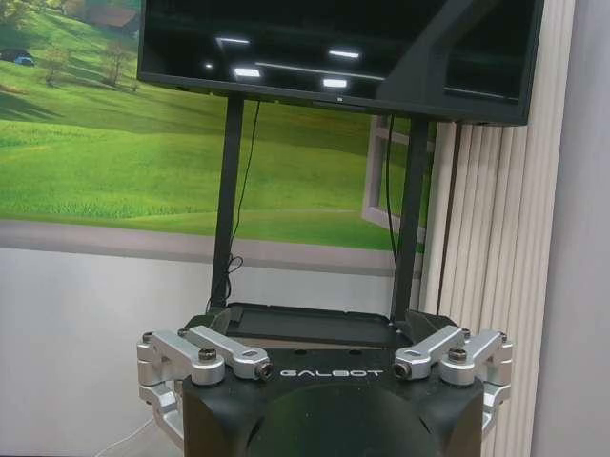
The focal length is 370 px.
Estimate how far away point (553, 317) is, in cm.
109.9
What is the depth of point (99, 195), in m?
1.09
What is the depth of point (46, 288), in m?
1.09
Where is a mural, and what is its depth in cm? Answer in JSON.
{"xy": [102, 148], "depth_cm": 108.4}
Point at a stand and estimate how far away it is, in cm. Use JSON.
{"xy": [417, 147], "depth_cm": 104.2}
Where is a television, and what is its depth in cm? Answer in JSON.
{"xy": [435, 59], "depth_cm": 91.2}
